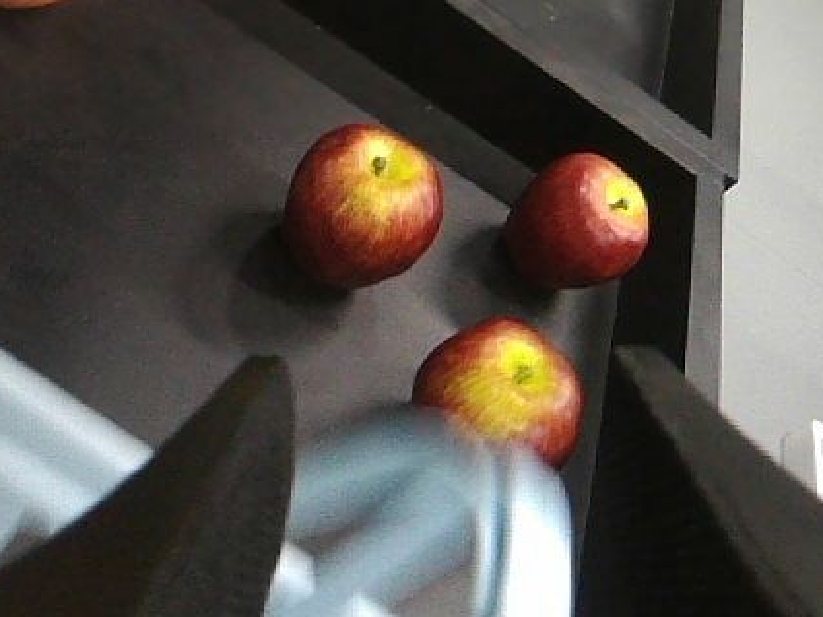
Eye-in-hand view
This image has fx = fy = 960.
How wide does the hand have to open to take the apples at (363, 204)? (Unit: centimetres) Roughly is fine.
Somewhere near 7 cm.
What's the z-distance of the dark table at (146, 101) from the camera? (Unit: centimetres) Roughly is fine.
It's 51 cm away.
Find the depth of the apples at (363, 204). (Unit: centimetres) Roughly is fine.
Close to 45 cm.
